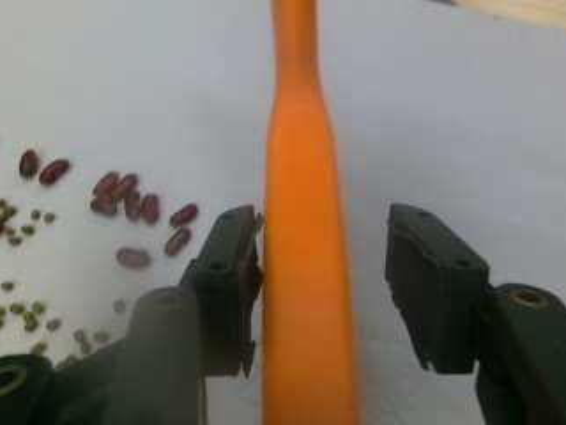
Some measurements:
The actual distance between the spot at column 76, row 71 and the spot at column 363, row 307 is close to 8.7 inches.
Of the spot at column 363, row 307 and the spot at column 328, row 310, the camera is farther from the spot at column 363, row 307.
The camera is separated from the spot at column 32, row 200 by 7.7 inches.
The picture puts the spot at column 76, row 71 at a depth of 9.4 inches.
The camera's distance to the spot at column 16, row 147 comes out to 8.4 inches.
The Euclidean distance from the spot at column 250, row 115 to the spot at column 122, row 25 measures 4.9 inches.
